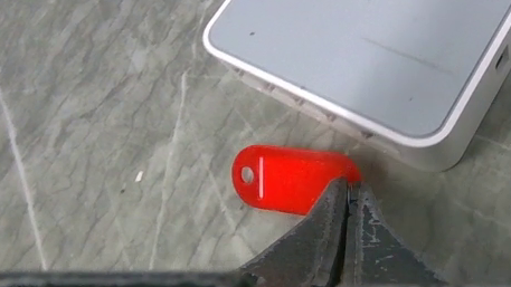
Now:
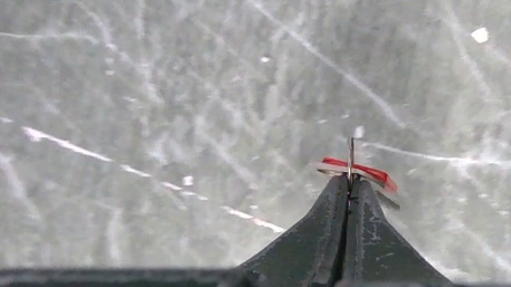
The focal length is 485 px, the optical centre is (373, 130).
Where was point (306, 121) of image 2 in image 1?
out of view
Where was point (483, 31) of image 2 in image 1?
out of view
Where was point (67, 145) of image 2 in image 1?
out of view
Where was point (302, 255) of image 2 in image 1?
on the gripper
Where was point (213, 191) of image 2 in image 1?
out of view
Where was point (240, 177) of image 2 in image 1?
out of view
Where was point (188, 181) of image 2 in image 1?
out of view
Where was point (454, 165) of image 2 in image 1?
out of view
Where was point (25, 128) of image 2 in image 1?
out of view
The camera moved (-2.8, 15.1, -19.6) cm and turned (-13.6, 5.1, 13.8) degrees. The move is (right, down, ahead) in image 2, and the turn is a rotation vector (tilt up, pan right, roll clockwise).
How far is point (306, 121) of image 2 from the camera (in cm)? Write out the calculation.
Match in image 1: out of view, so can't triangulate
Estimated depth ≈ 35.4 cm
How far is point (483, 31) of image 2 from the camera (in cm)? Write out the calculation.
Match in image 1: out of view, so can't triangulate
Estimated depth ≈ 32.7 cm
